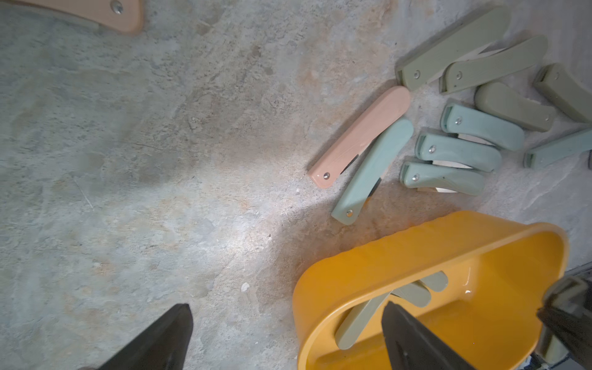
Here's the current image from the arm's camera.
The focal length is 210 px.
Which direction, left or right, would the peach knife at column 359, row 137 travel in this view if relocated farther from the gripper on the same side?
Answer: Right.
Would a small pan to the right move the yellow box at column 400, row 256 closer to the edge of the picture?
Answer: No.
